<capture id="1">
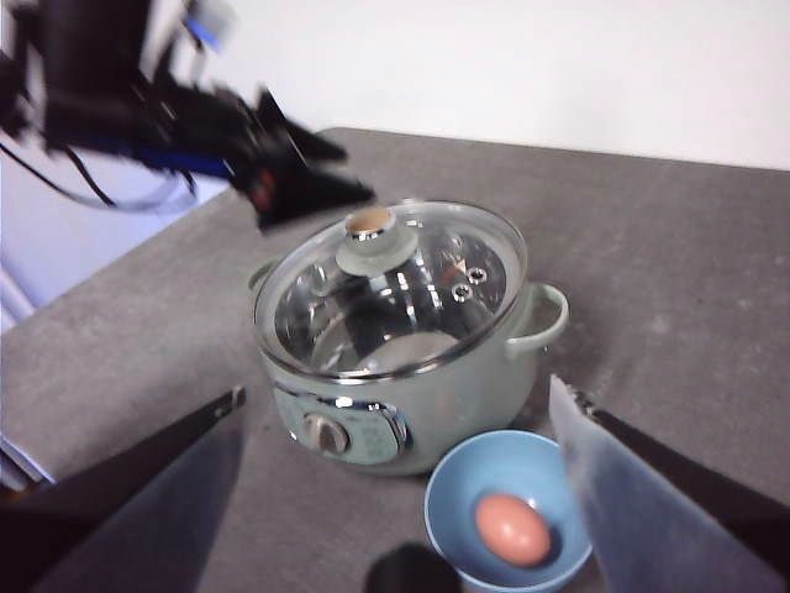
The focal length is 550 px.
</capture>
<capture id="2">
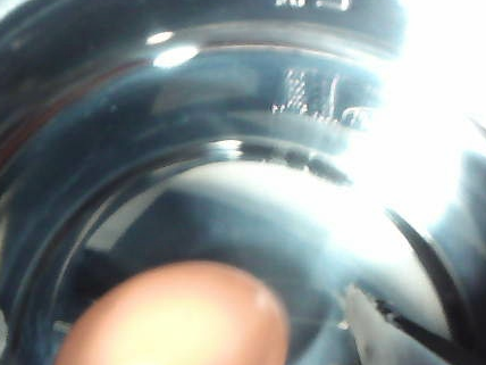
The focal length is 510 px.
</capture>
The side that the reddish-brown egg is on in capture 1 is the right.
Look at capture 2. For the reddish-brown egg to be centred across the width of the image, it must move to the right.
